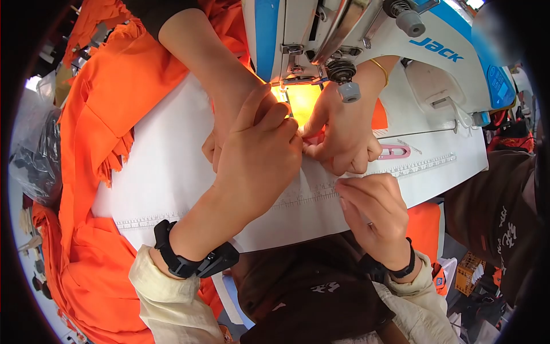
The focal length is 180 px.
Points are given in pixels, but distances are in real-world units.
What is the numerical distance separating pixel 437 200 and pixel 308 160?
2.284 feet

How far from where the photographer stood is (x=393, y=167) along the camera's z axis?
24.3cm

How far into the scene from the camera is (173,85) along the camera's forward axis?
0.690 ft

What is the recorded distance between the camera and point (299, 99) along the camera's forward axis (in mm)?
234

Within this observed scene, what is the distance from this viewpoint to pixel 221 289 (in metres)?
0.51

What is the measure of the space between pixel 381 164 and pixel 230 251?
253mm

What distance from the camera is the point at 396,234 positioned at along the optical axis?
0.474ft

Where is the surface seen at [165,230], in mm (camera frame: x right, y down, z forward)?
(-124, 55, 158)

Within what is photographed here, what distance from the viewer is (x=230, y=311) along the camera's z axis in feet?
1.66

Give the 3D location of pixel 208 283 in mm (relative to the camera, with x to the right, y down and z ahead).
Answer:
(-308, 457, 638)

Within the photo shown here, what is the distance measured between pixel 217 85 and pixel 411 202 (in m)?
0.34

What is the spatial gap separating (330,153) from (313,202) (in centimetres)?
8.1

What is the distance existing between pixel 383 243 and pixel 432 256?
0.71m

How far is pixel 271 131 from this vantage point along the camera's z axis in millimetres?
154

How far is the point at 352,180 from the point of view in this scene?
7.29 inches

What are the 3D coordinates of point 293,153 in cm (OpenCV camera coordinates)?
(1.2, -2.3, 15.0)

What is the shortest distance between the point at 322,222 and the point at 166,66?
0.35m

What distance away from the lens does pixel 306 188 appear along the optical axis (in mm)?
241
